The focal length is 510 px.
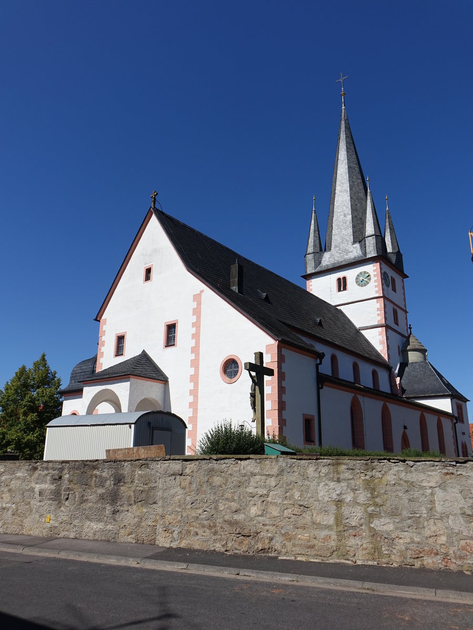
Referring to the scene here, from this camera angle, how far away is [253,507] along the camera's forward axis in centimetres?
781

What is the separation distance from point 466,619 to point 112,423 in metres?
11.9

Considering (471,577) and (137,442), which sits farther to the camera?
(137,442)

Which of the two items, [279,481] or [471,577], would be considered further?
[279,481]

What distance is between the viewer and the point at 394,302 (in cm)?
3728

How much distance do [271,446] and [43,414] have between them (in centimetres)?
2768

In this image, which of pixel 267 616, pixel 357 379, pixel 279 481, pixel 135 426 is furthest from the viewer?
pixel 357 379

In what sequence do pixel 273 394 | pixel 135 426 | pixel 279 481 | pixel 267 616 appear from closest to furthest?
pixel 267 616, pixel 279 481, pixel 135 426, pixel 273 394

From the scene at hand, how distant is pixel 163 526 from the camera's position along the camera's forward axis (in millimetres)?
8570

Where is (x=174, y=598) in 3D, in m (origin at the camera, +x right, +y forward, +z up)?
(-0.69, 5.68, -3.16)

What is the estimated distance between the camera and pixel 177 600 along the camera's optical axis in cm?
560

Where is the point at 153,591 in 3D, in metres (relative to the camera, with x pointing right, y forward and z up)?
(-0.98, 6.00, -3.26)

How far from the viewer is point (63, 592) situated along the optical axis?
5949mm

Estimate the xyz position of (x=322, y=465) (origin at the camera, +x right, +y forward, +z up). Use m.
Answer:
(1.26, 7.46, -2.21)

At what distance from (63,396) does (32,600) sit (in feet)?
69.0

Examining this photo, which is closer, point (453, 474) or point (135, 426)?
point (453, 474)

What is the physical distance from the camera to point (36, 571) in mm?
7172

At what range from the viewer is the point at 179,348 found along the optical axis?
20.9 m

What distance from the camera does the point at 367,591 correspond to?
19.6ft

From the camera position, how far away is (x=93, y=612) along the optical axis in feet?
16.9

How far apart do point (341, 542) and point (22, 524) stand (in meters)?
6.59

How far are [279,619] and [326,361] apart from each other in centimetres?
2105

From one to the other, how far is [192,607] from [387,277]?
34.1 metres
